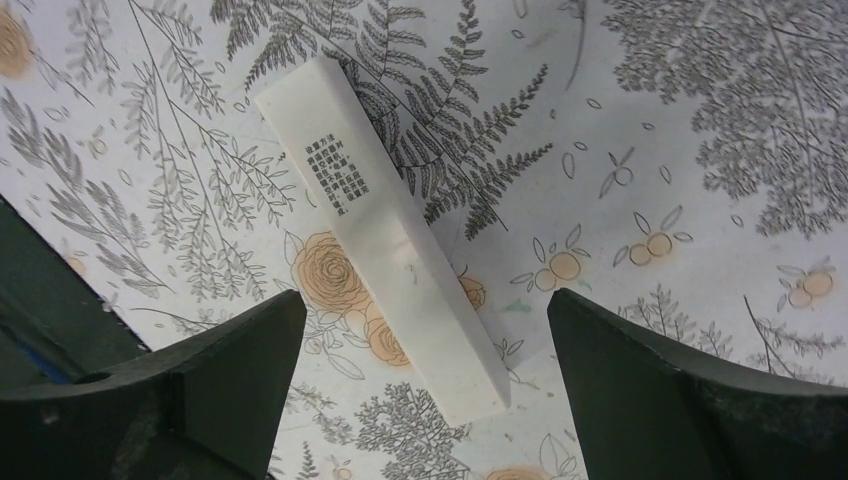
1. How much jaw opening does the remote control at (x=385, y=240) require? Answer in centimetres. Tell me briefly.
Somewhere near 3.3 cm.
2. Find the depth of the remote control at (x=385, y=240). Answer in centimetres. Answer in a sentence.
The depth is 16.1 cm.
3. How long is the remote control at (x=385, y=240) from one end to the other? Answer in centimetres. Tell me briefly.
About 14.8 cm.
